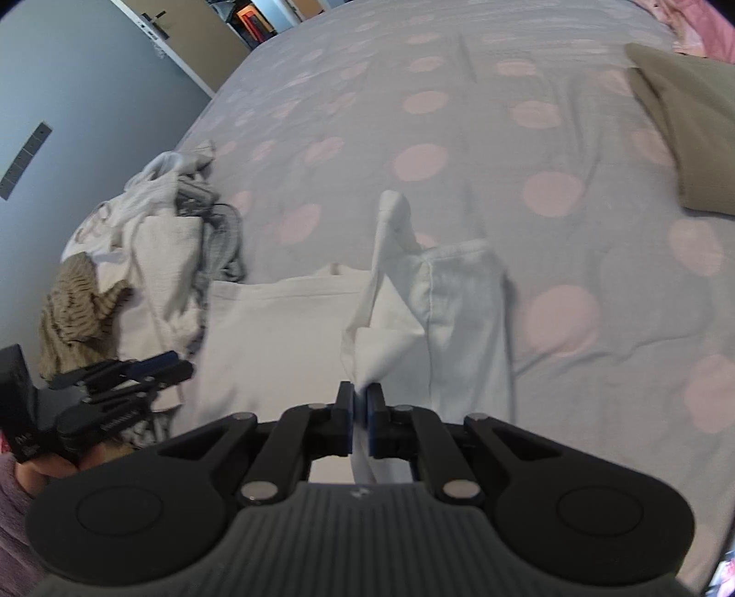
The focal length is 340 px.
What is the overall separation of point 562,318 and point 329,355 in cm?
23.4

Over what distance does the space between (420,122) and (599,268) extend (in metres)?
0.335

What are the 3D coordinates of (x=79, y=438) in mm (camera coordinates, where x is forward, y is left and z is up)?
(221, 259, -116)

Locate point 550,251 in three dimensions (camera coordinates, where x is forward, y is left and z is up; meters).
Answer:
(0.295, -0.182, 0.059)

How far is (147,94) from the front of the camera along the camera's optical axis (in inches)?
58.87

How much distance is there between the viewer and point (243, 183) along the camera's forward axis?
0.614 meters

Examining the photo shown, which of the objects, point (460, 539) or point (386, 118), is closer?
point (460, 539)

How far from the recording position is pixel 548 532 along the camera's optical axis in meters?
0.042

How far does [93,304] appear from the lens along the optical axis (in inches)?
15.82

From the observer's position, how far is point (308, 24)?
1.011 metres

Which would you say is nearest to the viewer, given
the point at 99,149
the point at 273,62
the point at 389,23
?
the point at 389,23

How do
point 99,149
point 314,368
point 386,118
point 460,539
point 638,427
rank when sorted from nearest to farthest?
point 460,539 < point 638,427 < point 314,368 < point 386,118 < point 99,149

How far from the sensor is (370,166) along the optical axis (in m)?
0.456

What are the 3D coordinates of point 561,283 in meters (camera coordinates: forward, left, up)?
(0.281, -0.185, 0.027)

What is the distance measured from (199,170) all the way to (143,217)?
12.22 inches

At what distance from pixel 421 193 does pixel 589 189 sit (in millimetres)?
202

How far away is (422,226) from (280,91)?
669 millimetres

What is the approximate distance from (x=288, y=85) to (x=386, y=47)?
279mm

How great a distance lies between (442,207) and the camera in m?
0.372

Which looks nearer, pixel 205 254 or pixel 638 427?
pixel 638 427

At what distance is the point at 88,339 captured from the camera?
0.389 meters

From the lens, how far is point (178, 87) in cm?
168.4
